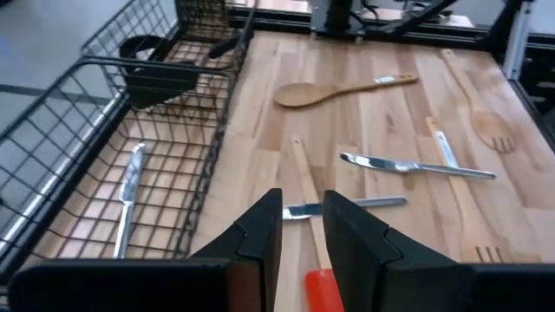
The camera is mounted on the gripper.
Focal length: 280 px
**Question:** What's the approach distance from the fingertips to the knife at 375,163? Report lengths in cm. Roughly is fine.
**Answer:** Approx. 31 centimetres

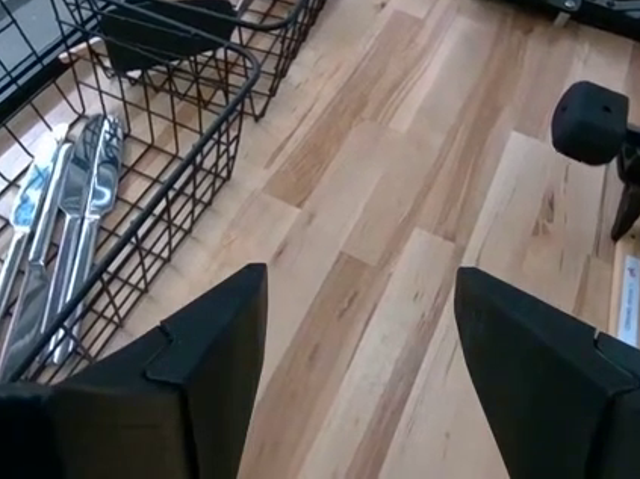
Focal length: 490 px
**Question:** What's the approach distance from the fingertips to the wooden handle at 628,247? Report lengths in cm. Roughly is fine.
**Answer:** Approx. 27 centimetres

